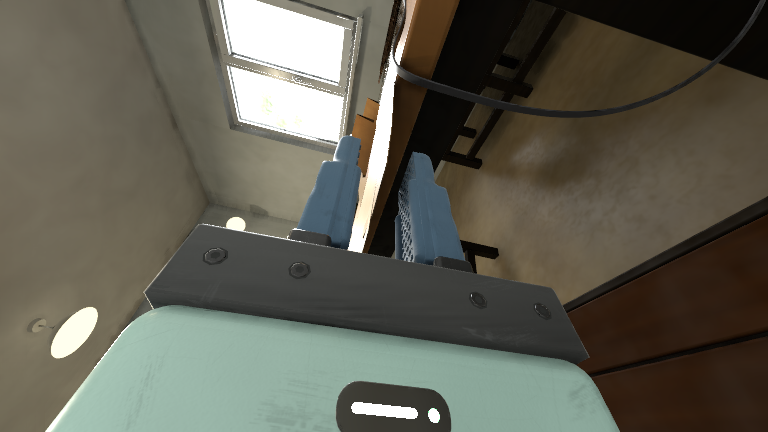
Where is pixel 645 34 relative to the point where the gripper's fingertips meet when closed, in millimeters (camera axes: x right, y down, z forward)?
(210, -118, 66)

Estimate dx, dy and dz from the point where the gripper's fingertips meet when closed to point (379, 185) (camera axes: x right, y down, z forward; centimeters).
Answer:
(-0.1, 1.2, -1.9)

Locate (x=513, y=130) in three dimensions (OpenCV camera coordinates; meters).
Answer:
(0.718, -0.474, 1.510)

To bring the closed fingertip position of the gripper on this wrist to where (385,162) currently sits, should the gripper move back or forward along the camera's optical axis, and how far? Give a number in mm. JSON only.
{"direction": "back", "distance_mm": 24}

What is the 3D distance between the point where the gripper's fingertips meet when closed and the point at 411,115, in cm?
11.4

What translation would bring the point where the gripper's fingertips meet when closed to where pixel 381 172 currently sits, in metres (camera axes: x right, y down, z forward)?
(0.000, 0.005, -0.011)

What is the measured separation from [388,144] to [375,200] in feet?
0.094

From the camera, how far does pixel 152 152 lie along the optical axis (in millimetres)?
2413

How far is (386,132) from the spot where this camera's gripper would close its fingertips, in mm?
35

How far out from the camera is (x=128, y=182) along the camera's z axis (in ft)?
7.334

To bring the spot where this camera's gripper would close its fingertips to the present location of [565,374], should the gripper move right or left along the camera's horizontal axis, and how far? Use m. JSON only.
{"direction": "right", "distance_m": 0.040}

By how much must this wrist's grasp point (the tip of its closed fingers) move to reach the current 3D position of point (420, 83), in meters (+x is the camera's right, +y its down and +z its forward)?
(0.029, -0.074, 0.055)

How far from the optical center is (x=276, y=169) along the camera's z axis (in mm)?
2962

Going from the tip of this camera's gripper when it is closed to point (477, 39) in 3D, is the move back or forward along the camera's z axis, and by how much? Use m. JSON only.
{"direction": "forward", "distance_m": 0.089}

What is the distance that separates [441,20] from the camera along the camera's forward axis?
0.186m

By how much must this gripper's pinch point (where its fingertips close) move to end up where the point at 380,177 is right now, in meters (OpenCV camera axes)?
(0.000, 0.007, -0.013)

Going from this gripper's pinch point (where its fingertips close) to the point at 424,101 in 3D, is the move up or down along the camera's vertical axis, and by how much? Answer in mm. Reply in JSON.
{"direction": "up", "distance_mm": 94}

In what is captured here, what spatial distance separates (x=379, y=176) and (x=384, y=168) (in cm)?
2.4

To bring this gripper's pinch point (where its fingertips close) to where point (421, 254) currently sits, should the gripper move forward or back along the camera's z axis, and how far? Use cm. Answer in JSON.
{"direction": "back", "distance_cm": 6.2}

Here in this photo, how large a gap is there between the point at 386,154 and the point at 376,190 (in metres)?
0.022
